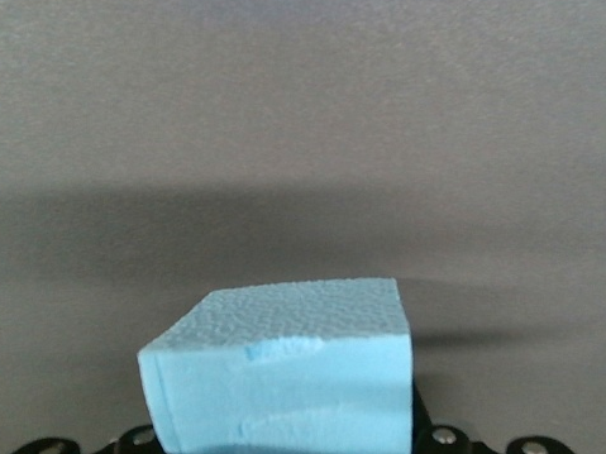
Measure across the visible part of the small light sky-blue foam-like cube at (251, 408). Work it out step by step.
Physical size ≈ 5.4 cm
Edge pixels: (150, 414), (412, 399)
Size in pixels = √((412 - 150)² + (414 - 399)²) = 262 px
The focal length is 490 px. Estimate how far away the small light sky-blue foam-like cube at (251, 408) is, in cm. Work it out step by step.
Distance = focal length × physical size / size in pixels = 490 × 5.4 / 262 = 10.1 cm
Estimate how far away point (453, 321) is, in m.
0.158
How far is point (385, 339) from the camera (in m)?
0.102
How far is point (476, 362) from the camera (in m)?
0.161
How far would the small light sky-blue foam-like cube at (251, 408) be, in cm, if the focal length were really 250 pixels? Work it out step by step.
Distance = focal length × physical size / size in pixels = 250 × 5.4 / 262 = 5.2 cm
